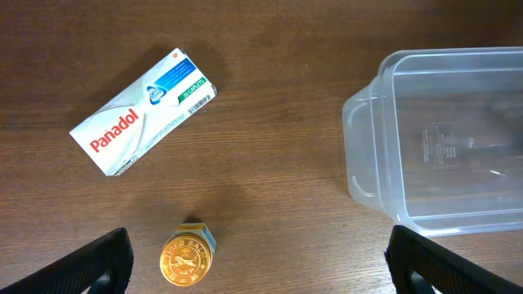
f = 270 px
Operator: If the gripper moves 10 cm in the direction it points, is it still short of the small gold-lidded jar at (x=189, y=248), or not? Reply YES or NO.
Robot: NO
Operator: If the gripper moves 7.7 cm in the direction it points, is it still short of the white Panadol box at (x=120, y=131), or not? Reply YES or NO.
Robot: YES
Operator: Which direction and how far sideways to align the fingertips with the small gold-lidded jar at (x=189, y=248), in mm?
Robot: left 55 mm
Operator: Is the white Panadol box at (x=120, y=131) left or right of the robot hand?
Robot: left
